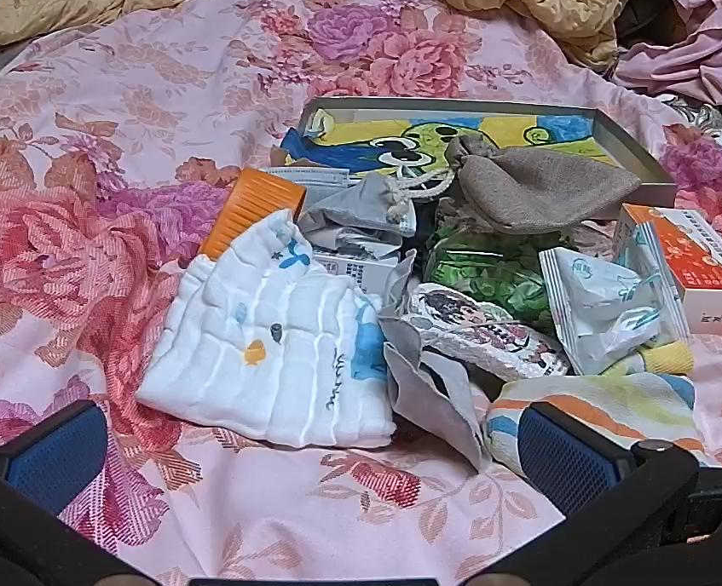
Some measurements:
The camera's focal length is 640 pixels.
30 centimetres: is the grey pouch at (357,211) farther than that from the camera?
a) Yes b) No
a
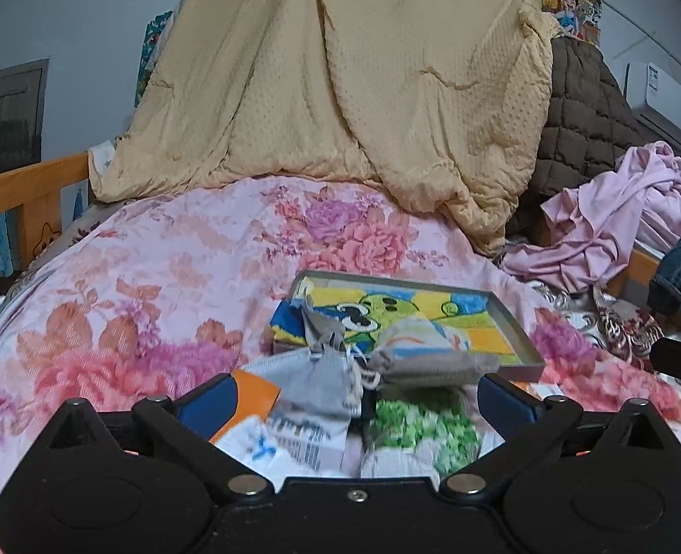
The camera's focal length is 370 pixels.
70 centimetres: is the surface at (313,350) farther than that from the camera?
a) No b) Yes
a
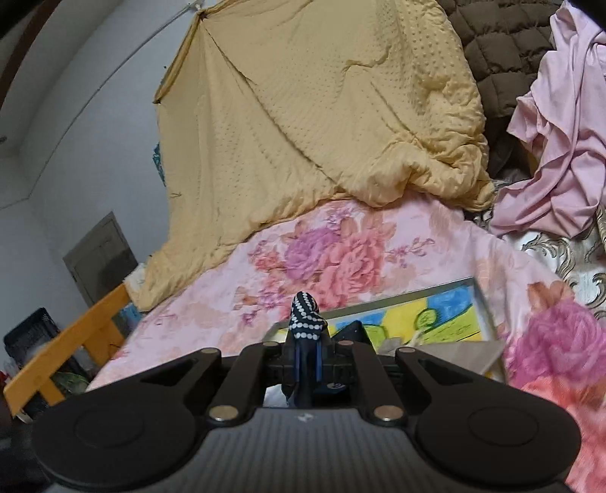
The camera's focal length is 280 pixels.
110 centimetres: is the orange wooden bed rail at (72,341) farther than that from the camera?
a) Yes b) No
b
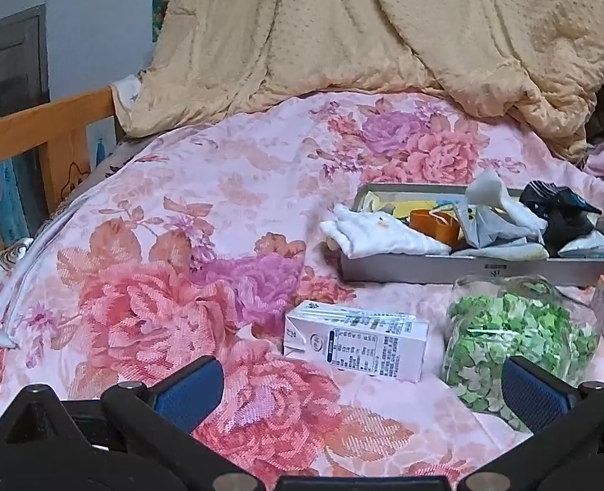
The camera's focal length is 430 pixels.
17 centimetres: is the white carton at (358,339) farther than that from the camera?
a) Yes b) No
a
